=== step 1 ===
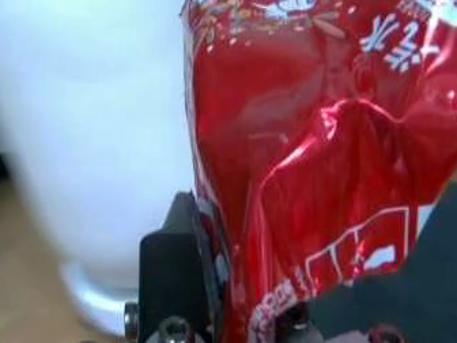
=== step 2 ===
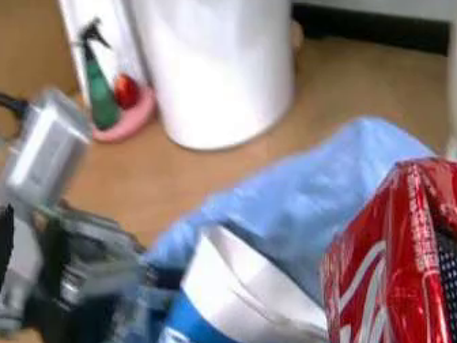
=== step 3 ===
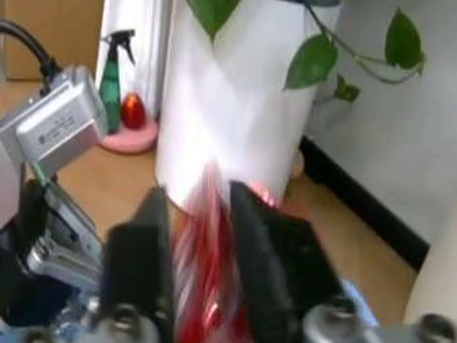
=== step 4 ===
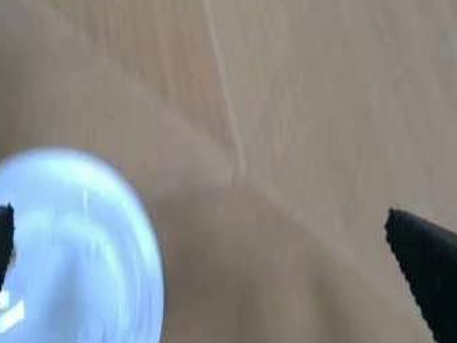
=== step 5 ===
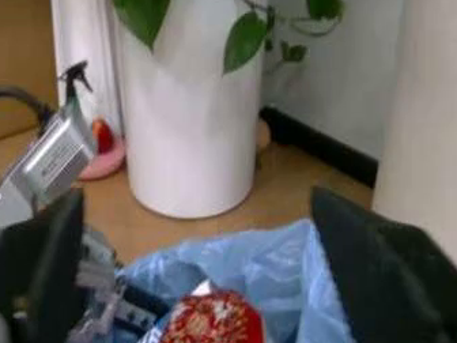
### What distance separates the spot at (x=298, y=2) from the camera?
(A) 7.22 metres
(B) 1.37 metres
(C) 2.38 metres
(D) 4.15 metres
B

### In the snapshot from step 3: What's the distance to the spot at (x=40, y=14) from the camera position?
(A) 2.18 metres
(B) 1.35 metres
B

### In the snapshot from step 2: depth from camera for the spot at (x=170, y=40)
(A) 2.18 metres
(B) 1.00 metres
B

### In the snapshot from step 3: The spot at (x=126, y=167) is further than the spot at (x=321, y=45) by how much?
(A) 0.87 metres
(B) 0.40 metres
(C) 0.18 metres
B

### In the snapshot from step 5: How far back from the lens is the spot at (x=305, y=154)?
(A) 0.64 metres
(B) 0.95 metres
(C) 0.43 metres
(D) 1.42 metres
D

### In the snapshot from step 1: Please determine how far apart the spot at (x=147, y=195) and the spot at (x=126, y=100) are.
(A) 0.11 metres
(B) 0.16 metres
A

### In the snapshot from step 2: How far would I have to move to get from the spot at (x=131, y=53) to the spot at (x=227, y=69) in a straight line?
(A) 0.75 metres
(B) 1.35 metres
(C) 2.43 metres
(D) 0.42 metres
D

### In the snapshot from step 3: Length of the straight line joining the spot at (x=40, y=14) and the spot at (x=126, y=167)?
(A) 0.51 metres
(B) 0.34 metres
A

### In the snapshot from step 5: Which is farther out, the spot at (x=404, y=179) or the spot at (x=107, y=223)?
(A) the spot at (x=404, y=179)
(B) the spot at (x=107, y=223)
B

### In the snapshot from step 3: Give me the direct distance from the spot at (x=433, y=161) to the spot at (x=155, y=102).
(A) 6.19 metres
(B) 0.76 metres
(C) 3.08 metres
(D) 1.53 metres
B

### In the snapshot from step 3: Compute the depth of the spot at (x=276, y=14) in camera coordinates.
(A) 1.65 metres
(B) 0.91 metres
B

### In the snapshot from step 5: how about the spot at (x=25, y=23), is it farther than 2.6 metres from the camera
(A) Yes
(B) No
B

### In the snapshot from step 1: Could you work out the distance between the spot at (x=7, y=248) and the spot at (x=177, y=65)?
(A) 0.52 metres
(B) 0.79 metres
B

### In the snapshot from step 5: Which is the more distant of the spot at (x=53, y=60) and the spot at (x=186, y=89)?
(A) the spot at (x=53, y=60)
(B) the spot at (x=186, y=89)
A

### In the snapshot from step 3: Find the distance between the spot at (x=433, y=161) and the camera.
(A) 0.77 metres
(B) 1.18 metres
B

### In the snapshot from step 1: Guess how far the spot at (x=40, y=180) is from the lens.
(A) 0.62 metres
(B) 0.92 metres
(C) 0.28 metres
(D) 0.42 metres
A

